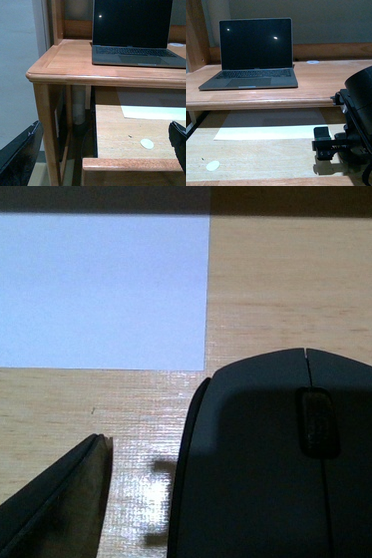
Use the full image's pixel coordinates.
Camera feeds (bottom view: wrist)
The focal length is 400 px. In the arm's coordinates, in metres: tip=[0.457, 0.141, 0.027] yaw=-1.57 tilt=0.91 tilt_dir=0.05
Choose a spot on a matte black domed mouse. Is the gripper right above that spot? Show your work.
Matte black domed mouse: pixel (313, 503)
Spot straight below the gripper: (256, 447)
Gap right in the image ≈ 0.011 m
Gap up in the image ≈ -0.014 m
Image right, in the arm's axes = (cos(yaw), sin(yaw)) = (cos(-1.57), sin(-1.57)) = (0.001, -1.000)
Image up, in the arm's axes = (-sin(yaw), cos(yaw)) = (1.000, 0.001)
Move = gap right × image right + gap up × image up = 0.011 × (0.001, -1.000) + (-0.014) × (1.000, 0.001) = (-0.014, -0.011) m
Target = tip + move = (0.457, 0.141) + (-0.014, -0.011) = (0.443, 0.130) m
Distance to move = √((-0.014)² + (-0.011)²) = 0.018 m
Lined up (within 0.02 m)? 0.018 < 0.02, so yes
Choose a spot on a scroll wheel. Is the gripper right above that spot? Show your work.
Scroll wheel: pixel (317, 423)
Spot straight below the gripper: (256, 447)
Gap right in the image ≈ 0.013 m
Gap up in the image ≈ 0.003 m
Image right, in the arm's axes = (cos(yaw), sin(yaw)) = (cos(-1.57), sin(-1.57)) = (0.001, -1.000)
Image up, in the arm's axes = (-sin(yaw), cos(yaw)) = (1.000, 0.001)
Move = gap right × image right + gap up × image up = 0.013 × (0.001, -1.000) + 0.003 × (1.000, 0.001) = (0.003, -0.013) m
Target = tip + move = (0.457, 0.141) + (0.003, -0.013) = (0.460, 0.128) m
Distance to move = √(0.003² + (-0.013)²) = 0.013 m
Lined up (within 0.02 m)? 0.013 < 0.02, so yes
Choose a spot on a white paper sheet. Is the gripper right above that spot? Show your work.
White paper sheet: pixel (55, 290)
Spot straight below the gripper: (256, 447)
Gap right in the image ≈ -0.062 m
Gap up in the image ≈ 0.049 m
Image right, in the arm's axes = (cos(yaw), sin(yaw)) = (cos(-1.57), sin(-1.57)) = (0.001, -1.000)
Image up, in the arm's axes = (-sin(yaw), cos(yaw)) = (1.000, 0.001)
Move = gap right × image right + gap up × image up = -0.062 × (0.001, -1.000) + 0.049 × (1.000, 0.001) = (0.049, 0.062) m
Target = tip + move = (0.457, 0.141) + (0.049, 0.062) = (0.506, 0.203) m
Distance to move = √(0.049² + 0.062²) = 0.079 m
Lined up (within 0.02 m)? 0.079 ≥ 0.02, so no
